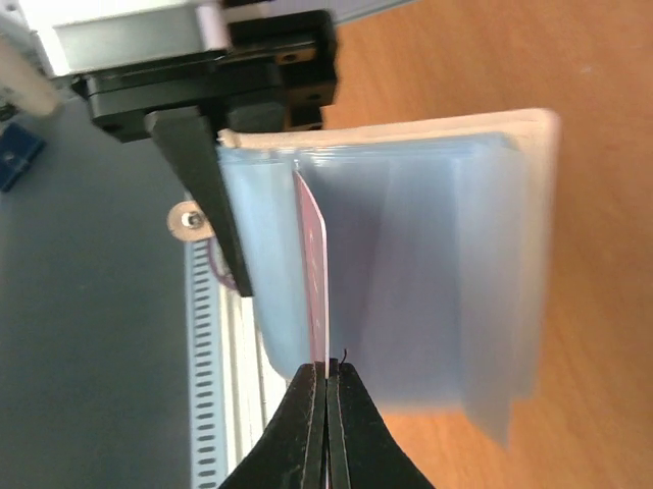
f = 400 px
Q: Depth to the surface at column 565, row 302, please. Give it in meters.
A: Somewhere near 0.385 meters.
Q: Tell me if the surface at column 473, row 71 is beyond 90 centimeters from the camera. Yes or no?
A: No
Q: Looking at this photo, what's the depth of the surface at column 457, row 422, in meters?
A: About 0.370 meters.
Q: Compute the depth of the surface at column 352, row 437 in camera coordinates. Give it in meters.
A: 0.062 meters.
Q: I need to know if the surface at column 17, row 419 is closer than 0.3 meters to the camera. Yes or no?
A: No
